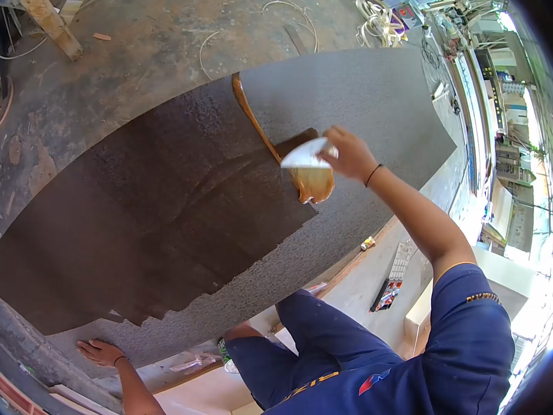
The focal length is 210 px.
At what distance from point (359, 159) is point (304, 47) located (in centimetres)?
97.4

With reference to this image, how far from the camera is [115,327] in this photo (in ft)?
1.18

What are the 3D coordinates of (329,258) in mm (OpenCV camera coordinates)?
(141, 134, 542)

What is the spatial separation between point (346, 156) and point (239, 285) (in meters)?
0.36

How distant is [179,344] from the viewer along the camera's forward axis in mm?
428

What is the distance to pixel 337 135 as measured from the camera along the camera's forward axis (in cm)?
36.8

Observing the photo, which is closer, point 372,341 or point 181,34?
point 372,341

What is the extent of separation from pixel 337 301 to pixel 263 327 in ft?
1.75

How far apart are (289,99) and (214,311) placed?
20.18 inches

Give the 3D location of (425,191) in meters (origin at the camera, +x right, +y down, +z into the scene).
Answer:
(1.485, -0.146, 1.733)

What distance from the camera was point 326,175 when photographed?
1.694ft

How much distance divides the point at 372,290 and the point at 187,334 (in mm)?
1474

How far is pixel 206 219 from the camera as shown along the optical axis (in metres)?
0.41

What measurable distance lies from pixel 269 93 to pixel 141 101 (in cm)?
65.8

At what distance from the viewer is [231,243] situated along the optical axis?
0.45 m

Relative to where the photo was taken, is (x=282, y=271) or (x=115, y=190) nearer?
(x=115, y=190)

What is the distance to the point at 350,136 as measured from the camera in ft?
1.22

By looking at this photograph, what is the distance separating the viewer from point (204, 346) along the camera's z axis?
1.04 metres

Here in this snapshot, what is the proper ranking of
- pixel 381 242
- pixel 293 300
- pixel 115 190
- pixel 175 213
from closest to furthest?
1. pixel 115 190
2. pixel 175 213
3. pixel 293 300
4. pixel 381 242

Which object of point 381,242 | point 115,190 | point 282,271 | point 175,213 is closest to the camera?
point 115,190

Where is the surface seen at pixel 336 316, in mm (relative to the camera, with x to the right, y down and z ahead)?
(163, 282, 494)

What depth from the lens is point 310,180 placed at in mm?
499
